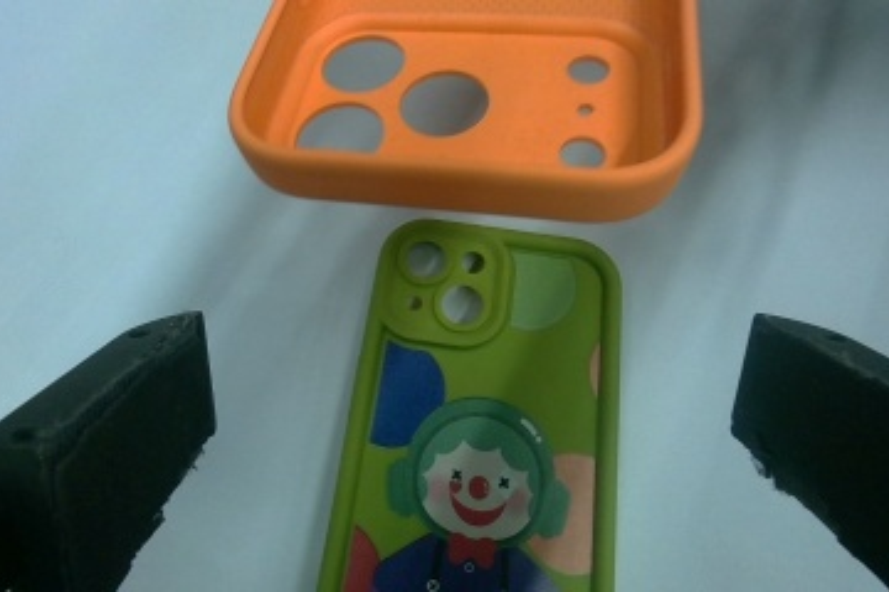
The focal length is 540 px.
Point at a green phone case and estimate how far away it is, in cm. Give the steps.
Location: (477, 494)
Edge pixels: (352, 404), (616, 412)
Size in pixels = sqrt((616 - 352)^2 + (412 - 404)^2) = 264 px
True size ≈ 7.5 cm
Depth = focal length * true size / size in pixels = 540 * 7.5 / 264 = 15.3 cm
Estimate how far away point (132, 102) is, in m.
0.203
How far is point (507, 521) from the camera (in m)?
0.142
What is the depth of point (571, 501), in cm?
14.4
